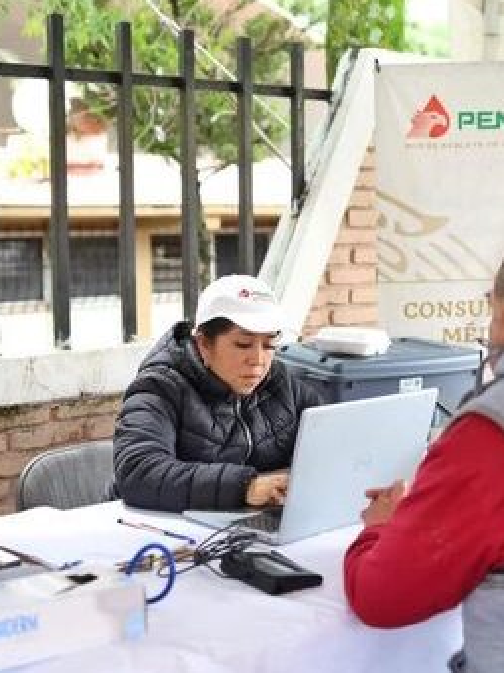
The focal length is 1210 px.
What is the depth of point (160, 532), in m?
2.668
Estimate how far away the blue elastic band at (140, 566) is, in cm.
228.1
